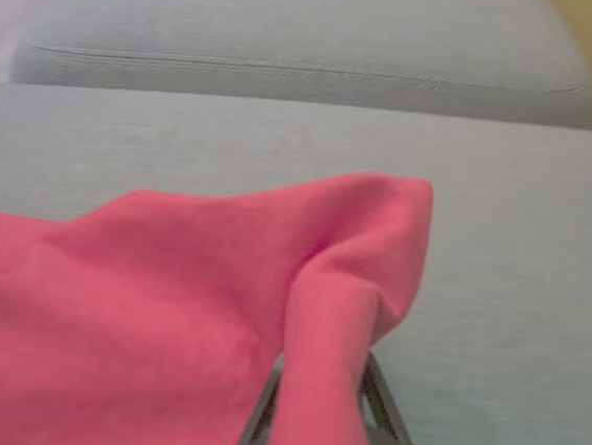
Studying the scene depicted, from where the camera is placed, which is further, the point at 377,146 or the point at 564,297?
the point at 377,146

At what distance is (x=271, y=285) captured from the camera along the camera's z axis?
0.391ft

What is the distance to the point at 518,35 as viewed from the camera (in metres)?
0.508

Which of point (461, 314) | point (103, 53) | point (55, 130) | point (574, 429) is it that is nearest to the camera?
point (574, 429)

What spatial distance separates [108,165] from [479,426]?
0.638ft

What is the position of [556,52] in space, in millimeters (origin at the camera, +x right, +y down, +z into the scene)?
(244, -157, 504)

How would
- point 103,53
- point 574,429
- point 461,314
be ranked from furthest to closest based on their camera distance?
point 103,53, point 461,314, point 574,429

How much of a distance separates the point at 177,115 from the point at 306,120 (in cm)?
7.1

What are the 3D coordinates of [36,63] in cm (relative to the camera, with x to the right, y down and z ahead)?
(-22.3, -13.5, 48.3)

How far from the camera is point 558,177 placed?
0.272 m

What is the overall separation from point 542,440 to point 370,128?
0.204 metres

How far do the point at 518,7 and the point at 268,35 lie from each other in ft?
0.900

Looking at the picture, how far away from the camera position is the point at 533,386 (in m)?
0.159

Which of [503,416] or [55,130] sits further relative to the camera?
[55,130]

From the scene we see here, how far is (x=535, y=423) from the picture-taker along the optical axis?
5.80 inches

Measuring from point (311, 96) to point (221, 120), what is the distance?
0.591 feet

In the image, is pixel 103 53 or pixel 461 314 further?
pixel 103 53

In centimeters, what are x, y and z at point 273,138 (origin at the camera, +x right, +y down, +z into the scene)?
(-1.2, -4.3, 28.4)

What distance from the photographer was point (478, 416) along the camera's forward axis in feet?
0.487

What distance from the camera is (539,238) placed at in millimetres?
224

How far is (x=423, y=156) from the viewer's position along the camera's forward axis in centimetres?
28.1

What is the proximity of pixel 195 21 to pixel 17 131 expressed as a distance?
25.6 centimetres

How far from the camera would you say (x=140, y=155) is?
25.6 cm
